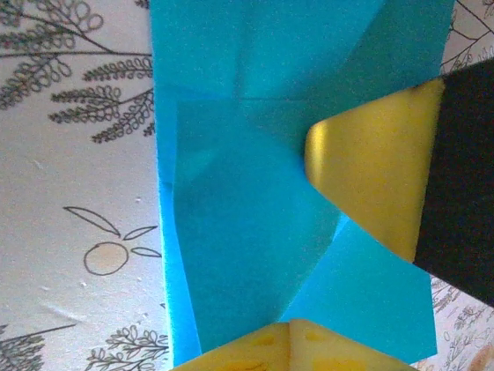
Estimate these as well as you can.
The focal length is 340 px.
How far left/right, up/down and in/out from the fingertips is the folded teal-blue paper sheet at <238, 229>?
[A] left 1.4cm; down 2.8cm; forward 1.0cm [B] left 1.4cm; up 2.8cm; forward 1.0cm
B
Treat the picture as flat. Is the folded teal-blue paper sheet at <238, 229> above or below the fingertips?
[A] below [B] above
B
